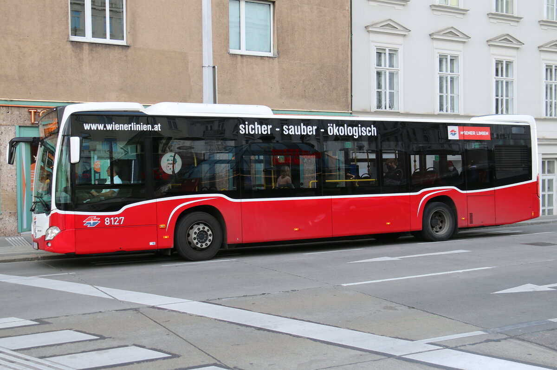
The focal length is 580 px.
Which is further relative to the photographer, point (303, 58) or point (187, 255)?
point (303, 58)

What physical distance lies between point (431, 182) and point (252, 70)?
750 cm

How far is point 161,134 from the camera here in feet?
37.7

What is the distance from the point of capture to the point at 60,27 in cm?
1619

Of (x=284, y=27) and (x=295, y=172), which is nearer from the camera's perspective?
(x=295, y=172)

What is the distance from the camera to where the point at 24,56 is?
621 inches

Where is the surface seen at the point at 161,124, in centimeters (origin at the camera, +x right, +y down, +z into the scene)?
(-233, -121, 1151)

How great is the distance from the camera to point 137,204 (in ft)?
36.5

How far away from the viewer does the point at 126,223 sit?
11023mm

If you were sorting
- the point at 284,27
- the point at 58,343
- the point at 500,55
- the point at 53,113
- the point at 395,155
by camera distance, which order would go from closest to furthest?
the point at 58,343, the point at 53,113, the point at 395,155, the point at 284,27, the point at 500,55

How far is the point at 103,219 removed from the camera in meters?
10.8

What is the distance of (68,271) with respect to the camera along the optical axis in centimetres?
1070

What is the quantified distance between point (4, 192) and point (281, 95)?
30.0 ft

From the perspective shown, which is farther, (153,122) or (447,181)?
(447,181)

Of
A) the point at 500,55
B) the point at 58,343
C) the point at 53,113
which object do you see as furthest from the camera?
the point at 500,55

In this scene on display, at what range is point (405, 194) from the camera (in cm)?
1432

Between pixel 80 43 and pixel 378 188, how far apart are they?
945 cm

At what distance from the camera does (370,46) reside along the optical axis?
21.9 meters

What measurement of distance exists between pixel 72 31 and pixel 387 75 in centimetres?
1166

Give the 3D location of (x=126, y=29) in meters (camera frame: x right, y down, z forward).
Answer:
(-4.53, -4.63, 17.23)

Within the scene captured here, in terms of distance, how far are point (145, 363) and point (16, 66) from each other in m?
13.0

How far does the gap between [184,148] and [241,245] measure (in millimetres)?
4037

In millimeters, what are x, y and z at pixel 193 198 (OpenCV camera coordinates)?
(-1727, 278, 11680)
